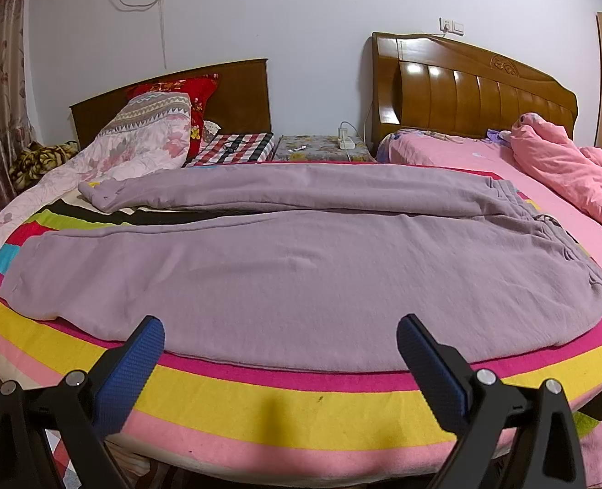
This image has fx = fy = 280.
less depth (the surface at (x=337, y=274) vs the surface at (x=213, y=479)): the surface at (x=213, y=479)
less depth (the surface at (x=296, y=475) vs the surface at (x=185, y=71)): the surface at (x=296, y=475)
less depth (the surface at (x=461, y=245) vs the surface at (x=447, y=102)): the surface at (x=461, y=245)
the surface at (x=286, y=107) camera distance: 154.2 centimeters
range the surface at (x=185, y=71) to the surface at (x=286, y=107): 66.7 centimeters
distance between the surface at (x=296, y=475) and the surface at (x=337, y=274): 19.2 centimeters
